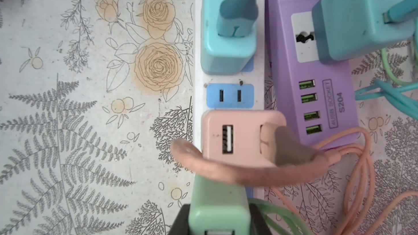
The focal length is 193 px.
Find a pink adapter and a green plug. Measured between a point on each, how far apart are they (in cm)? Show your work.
Pink adapter: at (242, 138), depth ≈ 9.5 cm
Green plug: at (217, 234), depth ≈ 7.7 cm
Gap across the image ≈ 3.5 cm
Depth gap = 9.5 - 7.7 = 1.8 cm
Total distance = sqrt(gap across the image^2 + depth gap^2) = sqrt(3.5^2 + 1.8^2) = 3.9 cm
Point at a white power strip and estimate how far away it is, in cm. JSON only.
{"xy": [200, 88], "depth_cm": 13.2}
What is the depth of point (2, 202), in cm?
14.4
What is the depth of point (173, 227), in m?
0.08
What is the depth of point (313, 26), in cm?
14.1
